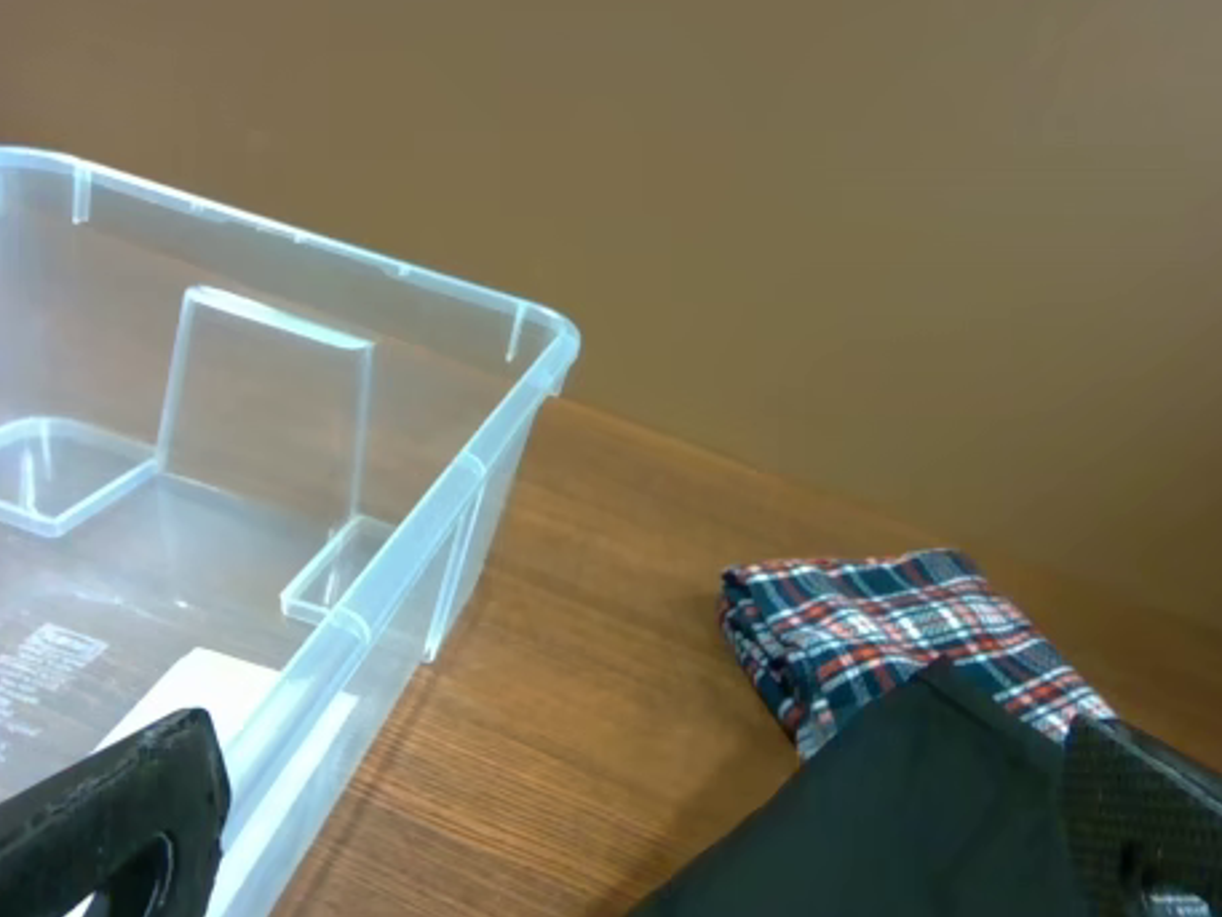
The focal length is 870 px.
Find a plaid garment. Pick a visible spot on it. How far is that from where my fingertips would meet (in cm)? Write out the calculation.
Where the fingertips would meet: at (661, 756), depth: about 9.5 cm
Plaid garment: at (840, 626), depth: about 40.5 cm
Forward = object depth - fingertip depth = 40.5 - 9.5 = 31.0 cm
Right of the fingertips: about 8.3 cm
Down from the fingertips: about 5.3 cm
Distance = sqrt(forward^2 + right^2 + down^2) = sqrt(31.0^2 + 8.3^2 + 5.3^2) = 32.5 cm
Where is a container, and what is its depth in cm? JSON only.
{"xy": [175, 413], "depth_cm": 41.4}
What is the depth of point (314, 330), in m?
0.39
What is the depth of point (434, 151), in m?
0.60
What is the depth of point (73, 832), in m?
0.07
